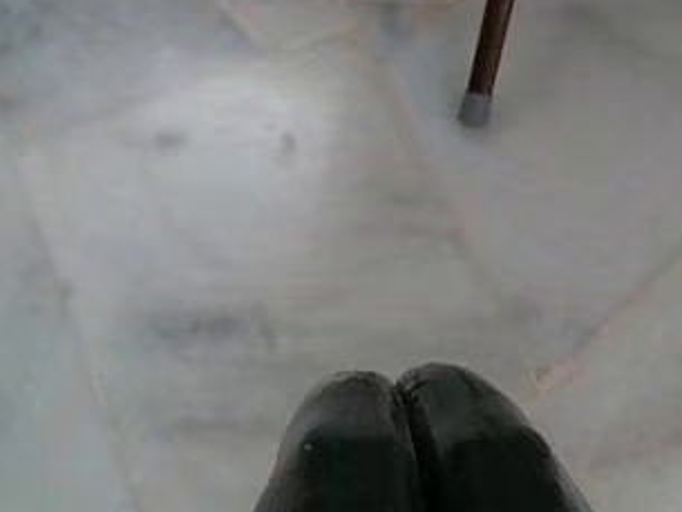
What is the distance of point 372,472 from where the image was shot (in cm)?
6.7

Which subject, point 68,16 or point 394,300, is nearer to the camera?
point 394,300

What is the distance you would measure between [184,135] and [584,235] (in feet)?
1.109

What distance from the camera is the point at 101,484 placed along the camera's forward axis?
67.7 centimetres

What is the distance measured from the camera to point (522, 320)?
69.4cm

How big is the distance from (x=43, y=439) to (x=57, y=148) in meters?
0.250

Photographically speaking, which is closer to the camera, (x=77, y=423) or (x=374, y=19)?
(x=77, y=423)

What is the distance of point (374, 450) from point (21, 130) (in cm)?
78.4

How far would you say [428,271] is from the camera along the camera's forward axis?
0.715m

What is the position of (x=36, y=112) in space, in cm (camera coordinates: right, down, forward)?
(-26.3, -12.3, 79.8)

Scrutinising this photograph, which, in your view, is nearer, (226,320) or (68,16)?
(226,320)

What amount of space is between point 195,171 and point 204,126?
0.042 m

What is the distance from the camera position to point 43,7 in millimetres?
836

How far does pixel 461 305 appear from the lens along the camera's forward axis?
2.306ft

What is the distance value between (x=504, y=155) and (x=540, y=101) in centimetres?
6.0

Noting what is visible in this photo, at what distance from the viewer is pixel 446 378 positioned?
0.086 meters

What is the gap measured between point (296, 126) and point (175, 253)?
0.147 meters

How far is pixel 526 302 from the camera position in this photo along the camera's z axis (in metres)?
0.699

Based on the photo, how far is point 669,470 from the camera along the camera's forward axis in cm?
64.6

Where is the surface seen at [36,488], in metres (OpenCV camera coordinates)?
(-0.232, 0.177, 0.680)

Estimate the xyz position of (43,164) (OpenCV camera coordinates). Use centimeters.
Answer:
(-25.2, -7.7, 78.0)
